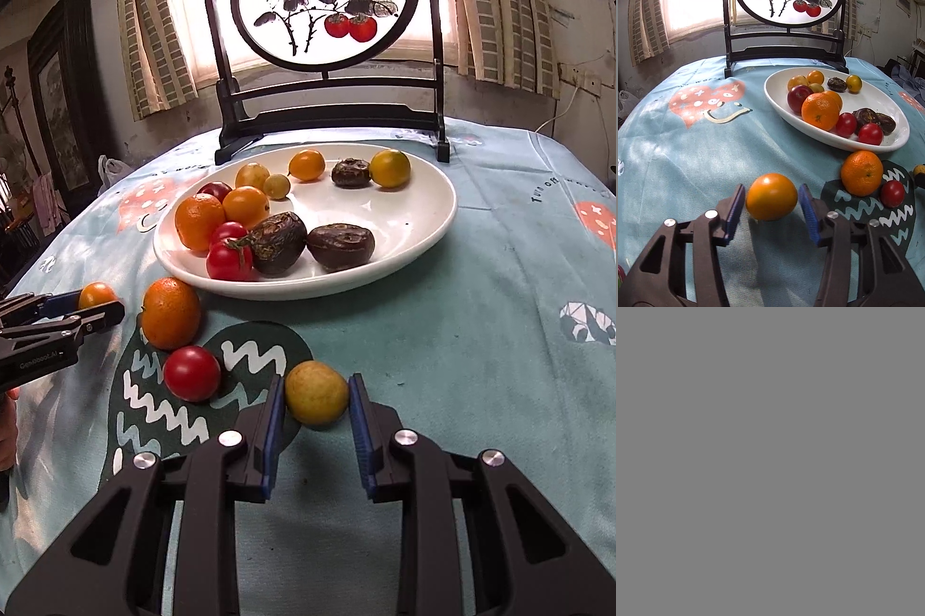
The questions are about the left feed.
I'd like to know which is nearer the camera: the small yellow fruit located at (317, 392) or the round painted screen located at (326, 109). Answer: The small yellow fruit sits closer.
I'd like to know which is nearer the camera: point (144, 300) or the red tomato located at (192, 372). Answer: The red tomato located at (192, 372) sits closer.
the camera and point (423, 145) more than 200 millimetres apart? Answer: yep
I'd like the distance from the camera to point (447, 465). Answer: Point (447, 465) sits about 61 millimetres away.
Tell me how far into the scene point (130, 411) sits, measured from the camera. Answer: It's 149 millimetres away.
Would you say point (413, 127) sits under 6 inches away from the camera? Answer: nope
